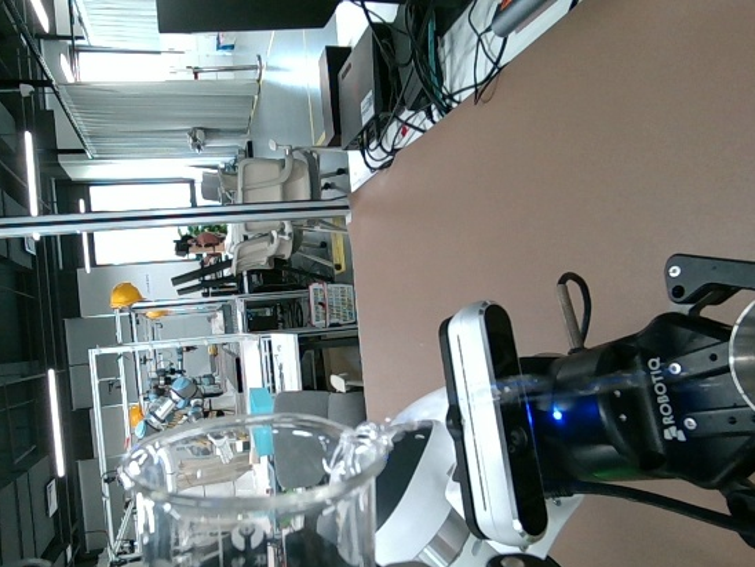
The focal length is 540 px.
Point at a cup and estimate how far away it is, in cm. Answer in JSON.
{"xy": [256, 504], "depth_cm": 9.7}
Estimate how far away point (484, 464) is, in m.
0.244
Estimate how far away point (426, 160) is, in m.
0.961
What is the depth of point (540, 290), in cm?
68.7
